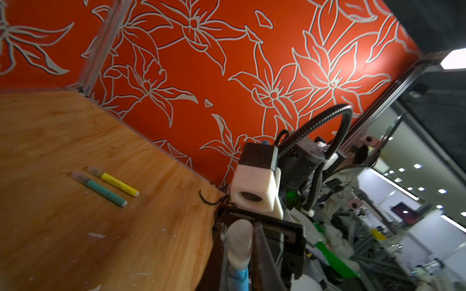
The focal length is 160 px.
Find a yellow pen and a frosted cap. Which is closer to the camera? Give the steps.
Yellow pen: at (93, 170), depth ≈ 41.6 cm
Frosted cap: at (240, 229), depth ≈ 8.7 cm
Compare the depths: 8.7 < 41.6
Closer: frosted cap
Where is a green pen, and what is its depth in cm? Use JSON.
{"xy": [76, 175], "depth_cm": 38.2}
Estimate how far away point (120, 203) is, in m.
0.397
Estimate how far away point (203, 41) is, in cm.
63.6
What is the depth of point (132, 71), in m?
0.669
